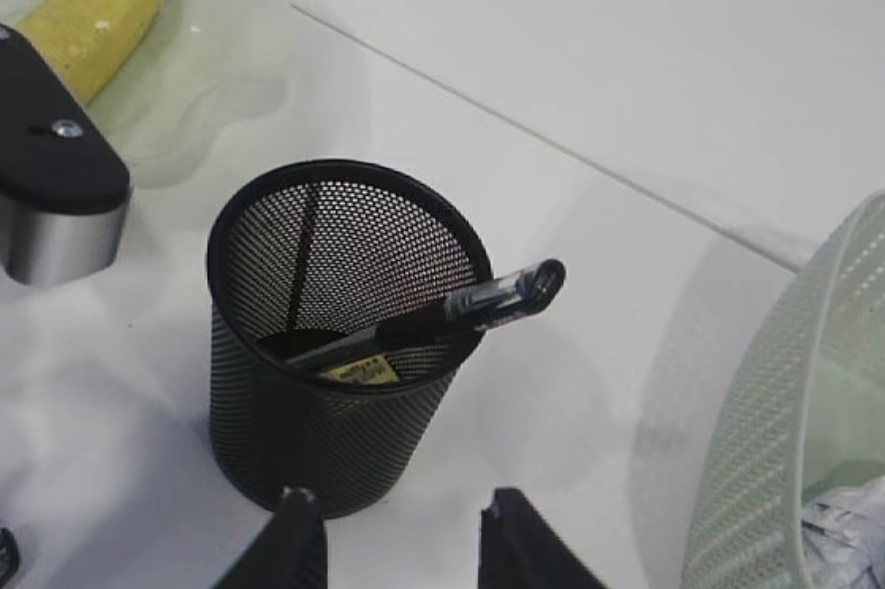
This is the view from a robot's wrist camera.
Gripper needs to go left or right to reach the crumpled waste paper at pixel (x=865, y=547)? Right.
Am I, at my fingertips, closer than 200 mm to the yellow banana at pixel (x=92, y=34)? No.
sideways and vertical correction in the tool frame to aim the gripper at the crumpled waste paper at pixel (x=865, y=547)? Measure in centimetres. 17.4 cm right, 11.4 cm down.
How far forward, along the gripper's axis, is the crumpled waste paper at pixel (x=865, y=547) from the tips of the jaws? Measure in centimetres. About 13.0 cm.
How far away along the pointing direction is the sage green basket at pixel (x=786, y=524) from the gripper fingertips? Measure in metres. About 0.080 m.
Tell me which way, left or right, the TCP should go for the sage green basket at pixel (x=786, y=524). Right.
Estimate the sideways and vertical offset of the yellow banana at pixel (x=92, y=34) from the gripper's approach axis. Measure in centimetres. 13.2 cm left, 5.7 cm up.
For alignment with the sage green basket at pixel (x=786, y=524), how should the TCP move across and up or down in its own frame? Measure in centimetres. 11.1 cm right, 6.5 cm down.
